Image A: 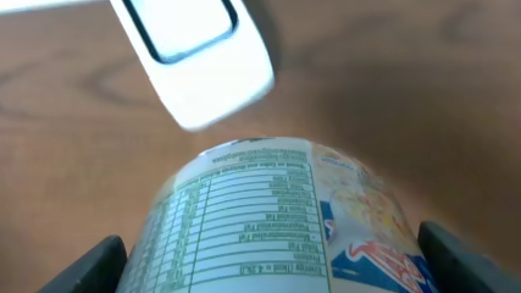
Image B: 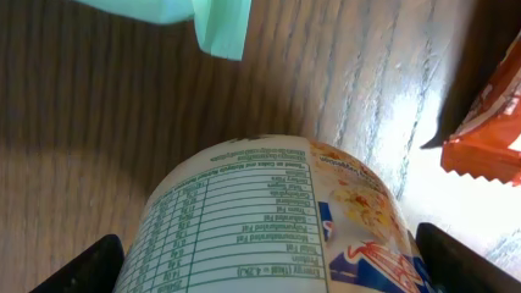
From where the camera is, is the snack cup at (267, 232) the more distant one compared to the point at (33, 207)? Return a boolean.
False

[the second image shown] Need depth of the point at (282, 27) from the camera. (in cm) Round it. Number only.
11

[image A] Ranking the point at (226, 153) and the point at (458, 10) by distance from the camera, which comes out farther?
point at (458, 10)

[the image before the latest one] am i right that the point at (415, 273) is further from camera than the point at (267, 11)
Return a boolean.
False

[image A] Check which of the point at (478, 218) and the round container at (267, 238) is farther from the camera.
point at (478, 218)

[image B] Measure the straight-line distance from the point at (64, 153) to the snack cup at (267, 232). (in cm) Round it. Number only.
9

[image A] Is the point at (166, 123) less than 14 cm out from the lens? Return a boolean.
False

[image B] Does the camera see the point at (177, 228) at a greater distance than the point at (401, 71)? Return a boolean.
False

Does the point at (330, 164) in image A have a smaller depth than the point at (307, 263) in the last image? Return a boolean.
False

